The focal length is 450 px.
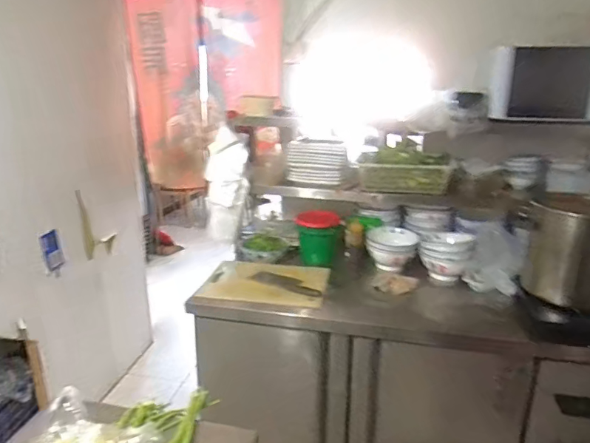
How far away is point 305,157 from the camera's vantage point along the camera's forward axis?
2114mm

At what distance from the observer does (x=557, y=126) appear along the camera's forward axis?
1855 mm

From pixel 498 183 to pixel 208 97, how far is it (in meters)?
1.414

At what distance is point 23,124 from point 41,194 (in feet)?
0.912

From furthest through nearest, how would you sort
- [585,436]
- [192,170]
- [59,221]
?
[192,170] > [59,221] > [585,436]

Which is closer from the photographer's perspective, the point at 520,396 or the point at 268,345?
the point at 520,396

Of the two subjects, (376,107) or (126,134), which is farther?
(126,134)

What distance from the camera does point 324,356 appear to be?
152.0 centimetres

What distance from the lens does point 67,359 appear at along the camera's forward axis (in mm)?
1967

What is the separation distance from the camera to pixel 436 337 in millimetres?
1526

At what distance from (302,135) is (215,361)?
1.141 m

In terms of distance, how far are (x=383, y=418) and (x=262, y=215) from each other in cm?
104.5

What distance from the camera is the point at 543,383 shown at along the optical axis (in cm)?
138.6

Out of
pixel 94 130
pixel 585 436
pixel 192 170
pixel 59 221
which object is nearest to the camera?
pixel 585 436

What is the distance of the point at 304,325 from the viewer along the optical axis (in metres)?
1.493

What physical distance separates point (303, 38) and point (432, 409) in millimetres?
1641

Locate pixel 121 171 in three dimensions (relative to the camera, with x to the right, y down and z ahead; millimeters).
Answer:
(-883, -252, 2304)

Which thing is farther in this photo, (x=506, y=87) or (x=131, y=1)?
(x=131, y=1)

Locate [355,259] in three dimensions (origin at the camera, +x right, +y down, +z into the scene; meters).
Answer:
(0.251, 0.160, 1.878)

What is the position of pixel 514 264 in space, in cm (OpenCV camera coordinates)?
(80.3, 15.6, 164.1)

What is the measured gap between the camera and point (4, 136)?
1.651 meters

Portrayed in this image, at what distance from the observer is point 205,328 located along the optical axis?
208.1cm

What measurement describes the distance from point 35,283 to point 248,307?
92.0cm
